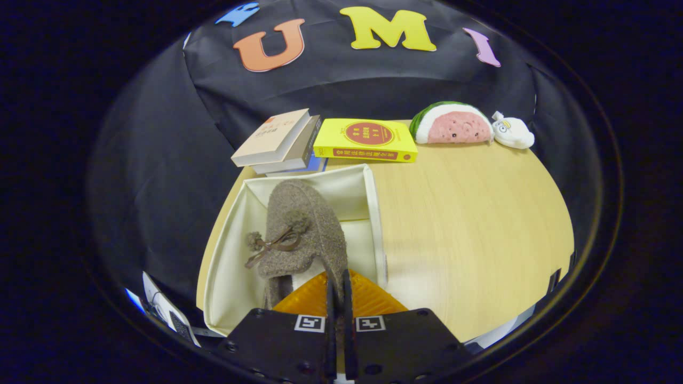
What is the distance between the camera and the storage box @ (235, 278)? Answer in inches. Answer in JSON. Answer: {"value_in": 6}
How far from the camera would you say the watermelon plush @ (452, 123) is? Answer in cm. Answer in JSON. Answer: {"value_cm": 39}
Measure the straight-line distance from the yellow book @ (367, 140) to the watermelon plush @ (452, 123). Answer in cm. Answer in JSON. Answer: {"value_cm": 27}
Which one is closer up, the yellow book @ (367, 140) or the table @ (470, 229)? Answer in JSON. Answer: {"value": "table"}
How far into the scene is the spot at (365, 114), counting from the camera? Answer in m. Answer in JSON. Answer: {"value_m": 0.69}
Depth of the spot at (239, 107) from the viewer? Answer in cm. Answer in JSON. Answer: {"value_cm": 60}
